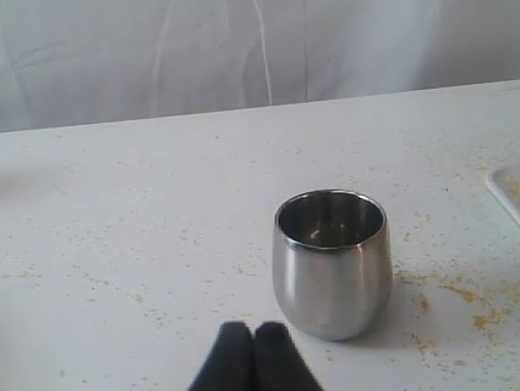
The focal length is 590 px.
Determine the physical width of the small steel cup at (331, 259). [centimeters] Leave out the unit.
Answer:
7.0
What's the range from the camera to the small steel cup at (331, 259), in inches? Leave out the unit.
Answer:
13.1
